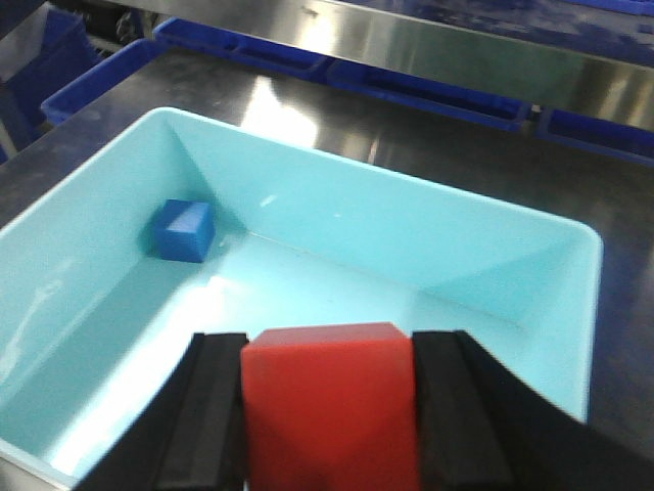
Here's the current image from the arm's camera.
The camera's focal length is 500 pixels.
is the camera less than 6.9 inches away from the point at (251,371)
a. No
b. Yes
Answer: b
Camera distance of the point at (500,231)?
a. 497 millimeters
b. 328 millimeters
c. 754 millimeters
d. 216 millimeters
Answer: b
